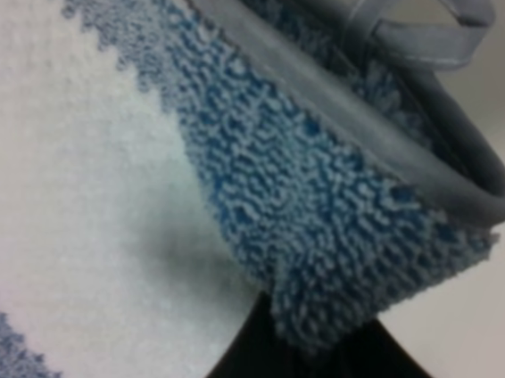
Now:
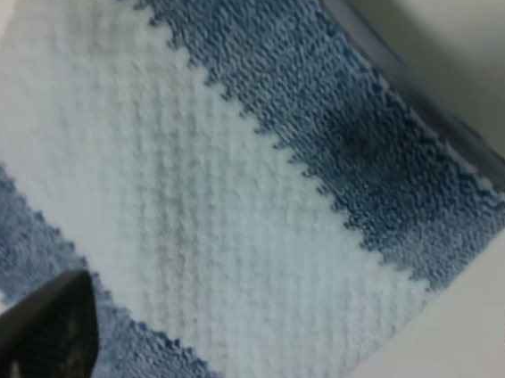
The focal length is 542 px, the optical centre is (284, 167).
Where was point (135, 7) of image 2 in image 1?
out of view
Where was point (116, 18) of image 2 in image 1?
out of view
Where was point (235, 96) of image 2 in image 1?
out of view
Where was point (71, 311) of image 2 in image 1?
on the gripper
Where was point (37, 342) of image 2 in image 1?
on the gripper
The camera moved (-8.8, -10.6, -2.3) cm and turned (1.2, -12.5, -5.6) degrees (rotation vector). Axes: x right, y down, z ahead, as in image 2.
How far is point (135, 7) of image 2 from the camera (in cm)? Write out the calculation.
In image 1: out of view, so can't triangulate
Estimated depth ≈ 17.5 cm
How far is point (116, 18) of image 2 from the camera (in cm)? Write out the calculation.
In image 1: out of view, so can't triangulate
Estimated depth ≈ 17.6 cm
